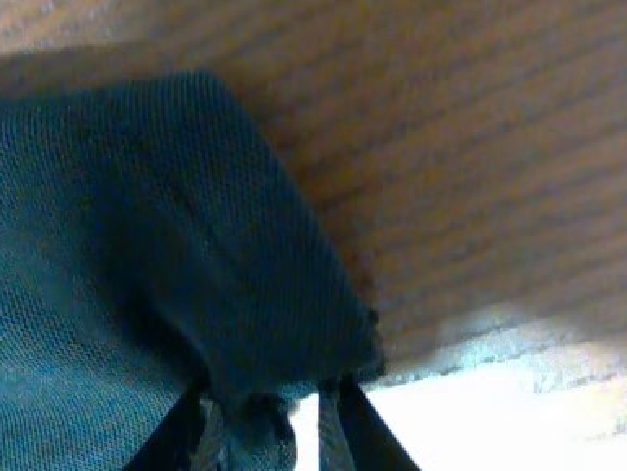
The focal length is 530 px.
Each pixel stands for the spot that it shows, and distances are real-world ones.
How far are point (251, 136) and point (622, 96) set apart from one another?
5.3cm

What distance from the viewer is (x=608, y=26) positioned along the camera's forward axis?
0.073 meters

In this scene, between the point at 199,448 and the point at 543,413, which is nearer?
the point at 199,448

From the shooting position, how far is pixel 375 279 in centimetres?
9.1

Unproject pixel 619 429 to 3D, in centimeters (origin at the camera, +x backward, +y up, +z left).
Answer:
(-9.7, -3.4, -5.3)

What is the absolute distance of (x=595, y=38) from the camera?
0.074 meters

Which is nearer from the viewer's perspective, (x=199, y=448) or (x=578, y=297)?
(x=199, y=448)

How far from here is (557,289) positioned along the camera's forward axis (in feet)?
0.288

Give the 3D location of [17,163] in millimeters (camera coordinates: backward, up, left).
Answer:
(-82, 12, 49)

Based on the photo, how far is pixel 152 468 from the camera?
2.36 inches

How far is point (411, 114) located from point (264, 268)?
0.111 ft

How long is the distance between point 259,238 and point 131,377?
0.121 ft

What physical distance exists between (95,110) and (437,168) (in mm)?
54

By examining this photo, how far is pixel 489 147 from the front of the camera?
0.264ft

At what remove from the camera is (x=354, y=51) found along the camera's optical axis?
0.077m

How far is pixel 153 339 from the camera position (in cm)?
9.5

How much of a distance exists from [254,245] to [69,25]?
4.6 centimetres

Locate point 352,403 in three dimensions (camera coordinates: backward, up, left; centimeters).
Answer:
(-8.0, -2.5, -0.6)

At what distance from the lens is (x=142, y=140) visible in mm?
81

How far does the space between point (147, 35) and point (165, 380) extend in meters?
0.061
